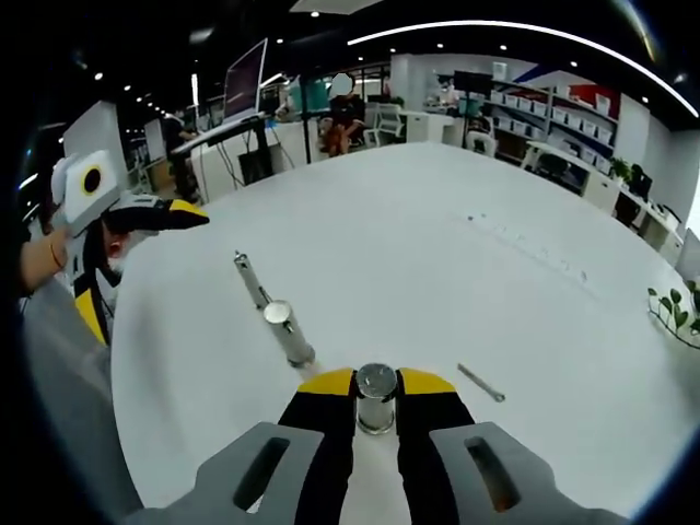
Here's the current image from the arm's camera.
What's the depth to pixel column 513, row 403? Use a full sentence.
Pixel column 513, row 403 has a depth from the camera of 13.8cm.

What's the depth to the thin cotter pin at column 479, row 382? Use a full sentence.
The thin cotter pin at column 479, row 382 has a depth from the camera of 15.8cm.

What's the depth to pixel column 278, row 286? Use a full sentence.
Pixel column 278, row 286 has a depth from the camera of 25.1cm.

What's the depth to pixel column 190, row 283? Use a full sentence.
Pixel column 190, row 283 has a depth from the camera of 25.4cm.

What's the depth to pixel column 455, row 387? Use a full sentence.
Pixel column 455, row 387 has a depth from the camera of 15.8cm.

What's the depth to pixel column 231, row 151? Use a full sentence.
Pixel column 231, row 151 has a depth from the camera of 157.6cm.

